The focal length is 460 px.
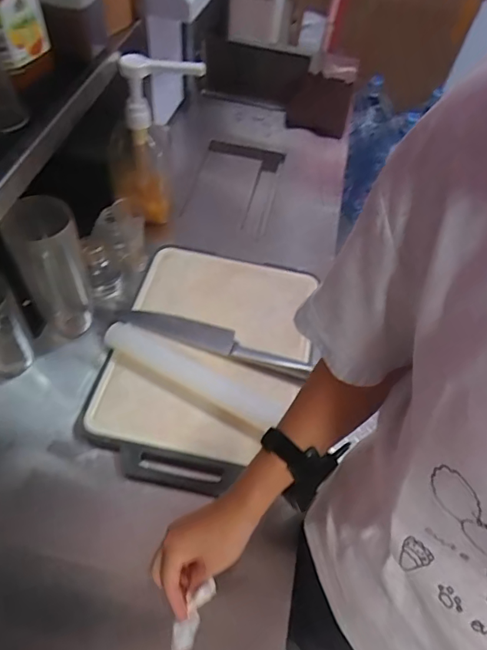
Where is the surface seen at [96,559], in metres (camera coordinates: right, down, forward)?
(-0.305, 0.488, 0.961)

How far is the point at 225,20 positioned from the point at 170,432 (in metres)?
1.23

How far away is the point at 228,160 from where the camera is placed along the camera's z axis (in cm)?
105.2

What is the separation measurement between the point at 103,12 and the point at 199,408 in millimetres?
555

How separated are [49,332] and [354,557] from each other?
0.55 m

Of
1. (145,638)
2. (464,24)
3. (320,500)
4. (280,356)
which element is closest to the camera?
(320,500)

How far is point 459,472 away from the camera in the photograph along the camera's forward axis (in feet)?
0.85

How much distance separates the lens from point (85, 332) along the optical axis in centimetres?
75.7

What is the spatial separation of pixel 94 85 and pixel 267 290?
39.7 cm

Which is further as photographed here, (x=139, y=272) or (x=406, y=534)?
(x=139, y=272)

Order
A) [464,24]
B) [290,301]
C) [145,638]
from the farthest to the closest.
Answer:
1. [464,24]
2. [145,638]
3. [290,301]

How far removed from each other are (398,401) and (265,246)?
1.754 feet

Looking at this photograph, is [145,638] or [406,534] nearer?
[406,534]

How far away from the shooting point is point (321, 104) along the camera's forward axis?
1.18 meters

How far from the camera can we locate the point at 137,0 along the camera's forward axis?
697 mm

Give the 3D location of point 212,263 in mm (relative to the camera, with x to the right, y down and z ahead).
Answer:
(-56, -111, 830)

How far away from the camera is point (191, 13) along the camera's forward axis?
78.4 centimetres

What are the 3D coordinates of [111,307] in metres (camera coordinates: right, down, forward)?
(-0.234, -0.030, 0.822)

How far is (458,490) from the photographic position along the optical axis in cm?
26.5

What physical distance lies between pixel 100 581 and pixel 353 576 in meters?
0.73

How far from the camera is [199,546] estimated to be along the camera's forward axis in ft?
1.51

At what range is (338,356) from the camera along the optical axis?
1.319ft

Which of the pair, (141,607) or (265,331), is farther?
(141,607)
